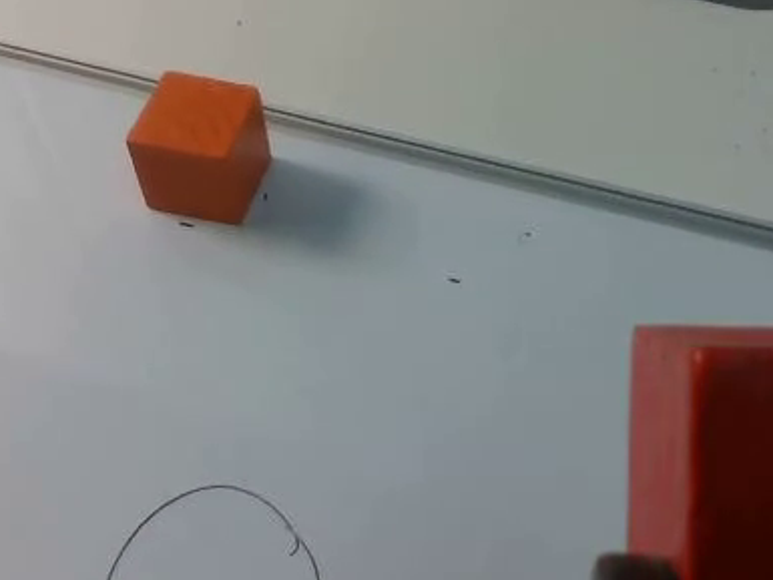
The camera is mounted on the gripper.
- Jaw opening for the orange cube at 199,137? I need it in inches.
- About 3 in.
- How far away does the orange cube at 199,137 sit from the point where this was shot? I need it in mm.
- Around 577 mm.
